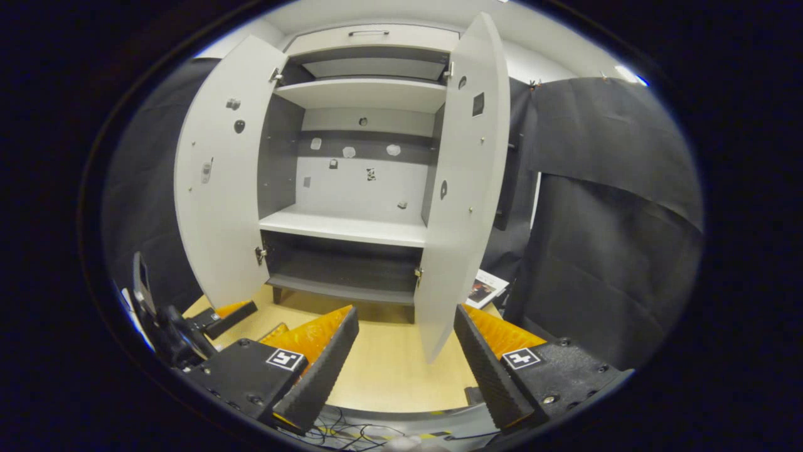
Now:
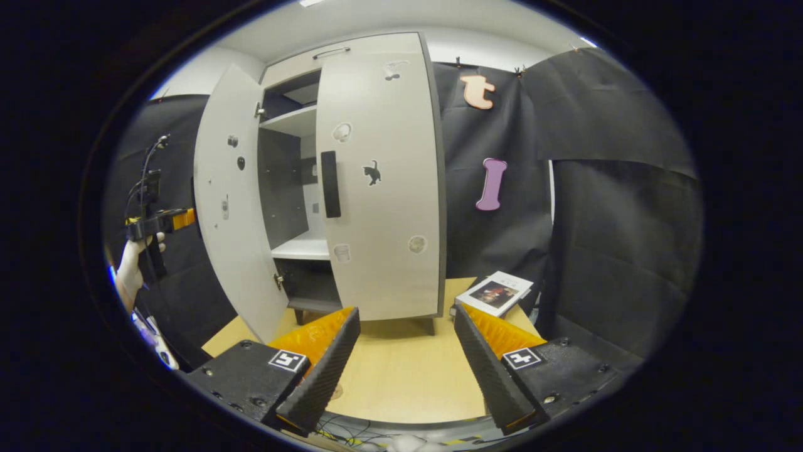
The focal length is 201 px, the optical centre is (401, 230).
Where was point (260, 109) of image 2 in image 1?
[277, 75]
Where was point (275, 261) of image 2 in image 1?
[261, 233]
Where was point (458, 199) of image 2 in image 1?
hidden
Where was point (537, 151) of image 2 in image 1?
[530, 162]
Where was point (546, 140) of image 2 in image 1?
[541, 153]
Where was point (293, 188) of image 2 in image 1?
[288, 158]
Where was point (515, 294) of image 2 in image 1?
[492, 292]
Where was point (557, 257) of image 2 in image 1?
[530, 262]
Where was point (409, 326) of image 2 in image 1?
[389, 312]
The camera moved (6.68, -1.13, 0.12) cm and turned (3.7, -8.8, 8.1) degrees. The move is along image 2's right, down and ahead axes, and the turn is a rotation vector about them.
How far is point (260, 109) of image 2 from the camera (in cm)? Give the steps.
In image 1: (277, 75)
Lens distortion: too large to triangulate
Depth by eye ~ 37.0 cm
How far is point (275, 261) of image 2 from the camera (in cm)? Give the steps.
In image 1: (261, 233)
Lens distortion: too large to triangulate
Depth by eye ~ 52.0 cm
